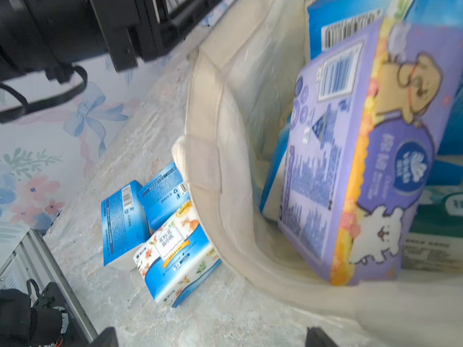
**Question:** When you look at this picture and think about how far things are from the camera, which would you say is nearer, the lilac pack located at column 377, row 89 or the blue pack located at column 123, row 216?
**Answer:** the lilac pack

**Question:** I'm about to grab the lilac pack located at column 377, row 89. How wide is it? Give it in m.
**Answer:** 0.098 metres

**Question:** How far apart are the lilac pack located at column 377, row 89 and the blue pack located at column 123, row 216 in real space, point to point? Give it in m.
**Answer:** 0.413 metres

